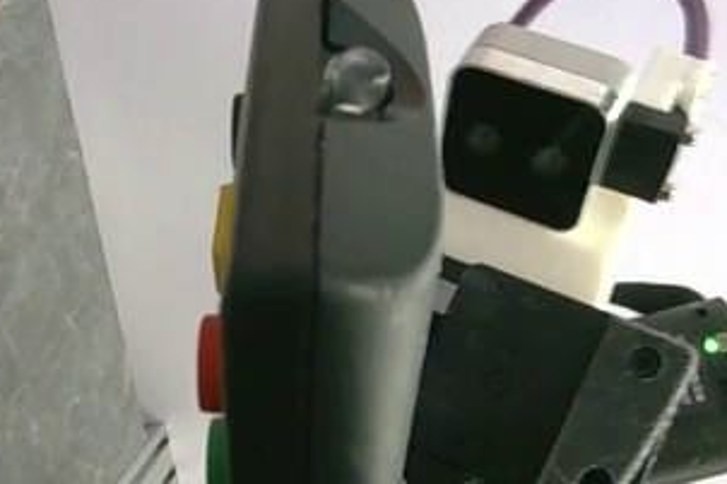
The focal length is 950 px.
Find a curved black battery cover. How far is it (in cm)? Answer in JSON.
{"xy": [335, 258], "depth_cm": 6.5}
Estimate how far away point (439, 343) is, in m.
0.243
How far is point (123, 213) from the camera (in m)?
0.763
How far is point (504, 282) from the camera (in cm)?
23.9
